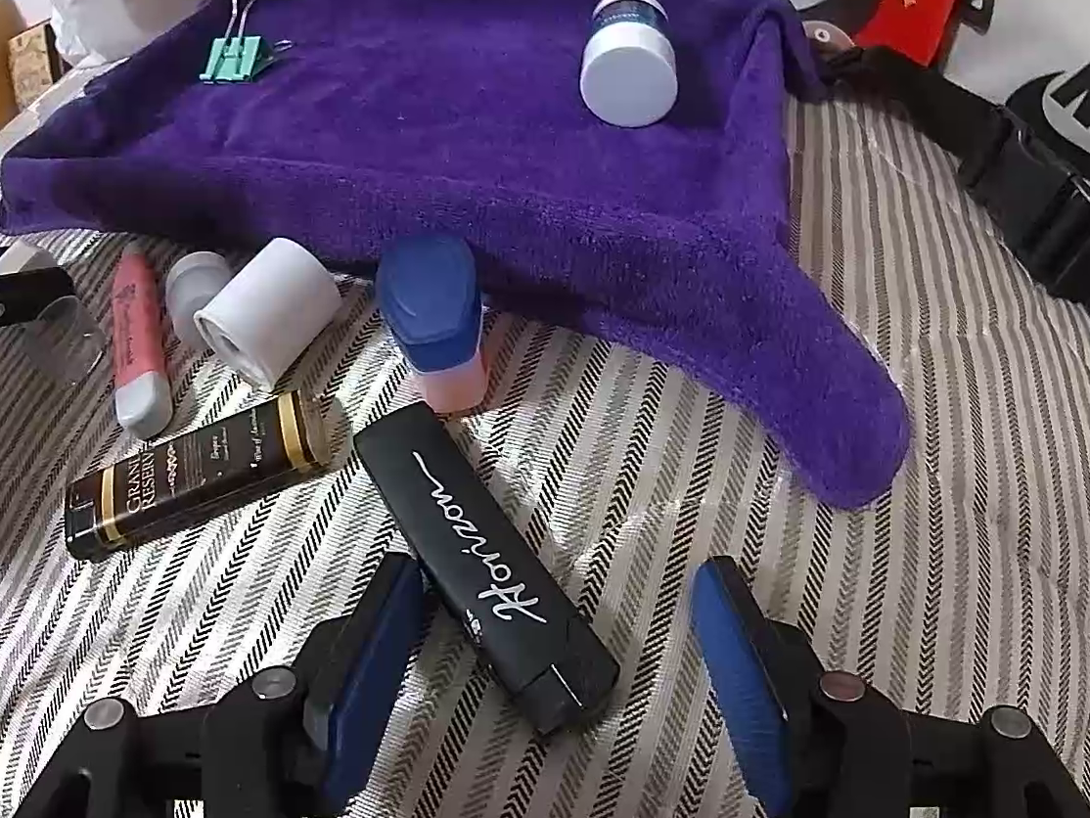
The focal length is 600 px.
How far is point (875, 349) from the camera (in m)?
0.161
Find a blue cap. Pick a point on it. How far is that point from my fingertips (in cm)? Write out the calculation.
Where the fingertips would meet: at (563, 579), depth: about 12.9 cm
Blue cap: at (429, 297), depth: about 12.2 cm
Ahead = object depth - fingertip depth = 12.2 - 12.9 = -0.7 cm
Right of the fingertips: about -2.8 cm
Down from the fingertips: about -6.1 cm
Distance = sqrt(ahead^2 + right^2 + down^2) = sqrt((-0.7)^2 + (-2.8)^2 + (-6.1)^2) = 6.7 cm
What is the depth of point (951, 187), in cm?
21.4
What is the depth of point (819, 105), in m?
0.243
